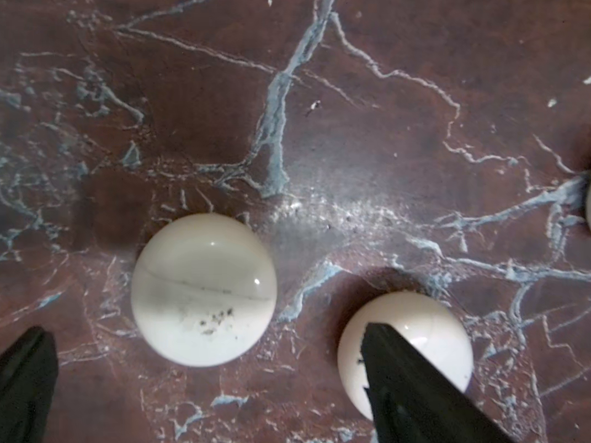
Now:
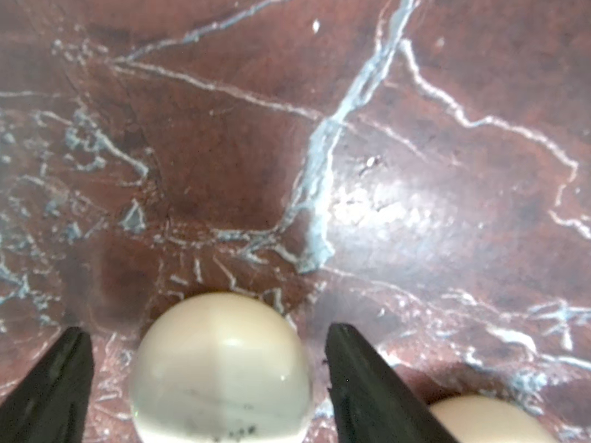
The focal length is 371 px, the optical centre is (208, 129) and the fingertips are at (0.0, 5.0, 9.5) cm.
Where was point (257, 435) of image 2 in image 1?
[234, 316]
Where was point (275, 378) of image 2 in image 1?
[247, 271]
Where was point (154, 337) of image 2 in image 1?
[148, 254]
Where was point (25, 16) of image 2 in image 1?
out of view
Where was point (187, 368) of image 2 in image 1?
[178, 266]
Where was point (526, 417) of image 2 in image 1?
[440, 309]
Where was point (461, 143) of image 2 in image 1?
[378, 90]
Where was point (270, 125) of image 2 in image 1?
[238, 78]
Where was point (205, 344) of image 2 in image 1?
[191, 248]
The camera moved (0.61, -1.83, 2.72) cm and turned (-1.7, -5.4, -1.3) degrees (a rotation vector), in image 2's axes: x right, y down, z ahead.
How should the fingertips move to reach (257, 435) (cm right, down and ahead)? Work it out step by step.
Same point in image 1: (234, 316)
Lens distortion: small
Without the rotation = (234, 316) rotated by (1.7, 5.4, 1.3) degrees = (265, 305)
Shift in y = 305 − 435 = -130 px
Pixels from centre = 305 − 129 = 176 px
Depth = (focal length × move down − pixels from centre × move ahead) ÷ shift = (371 × (-1.83) − 176 × 2.72) ÷ (-130) = (-678.93 − 478.72) ÷ (-130) = -1157.65 ÷ (-130) = 8.9 cm
Right of the camera ≈ 1.2 cm
Down from the camera ≈ 6.9 cm
From the fingertips = (right, down, depth) − fingertips = (1.2, 6.9, 8.9) − (0.0, 5.0, 9.5) = (1.2, 1.9, -0.6) cm
If I closed now, would that point be between the fingertips? maybe
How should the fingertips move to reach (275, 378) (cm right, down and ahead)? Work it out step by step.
Same point in image 1: (247, 271)
Lens distortion: small
Without the rotation = (247, 271) rotated by (1.7, 5.4, 1.3) degrees = (279, 262)
Shift in y = 262 − 378 = -116 px
Pixels from centre = 262 − 129 = 133 px
Depth = (focal length × move down − pixels from centre × move ahead) ÷ shift = (371 × (-1.83) − 133 × 2.72) ÷ (-116) = (-678.93 − 361.76) ÷ (-116) = -1040.69 ÷ (-116) = 9.0 cm
Right of the camera ≈ 1.6 cm
Down from the camera ≈ 5.6 cm
From the fingertips = (right, down, depth) − fingertips = (1.6, 5.6, 9.0) − (0.0, 5.0, 9.5) = (1.6, 0.6, -0.5) cm
If I closed now, would that point be between the fingertips? yes
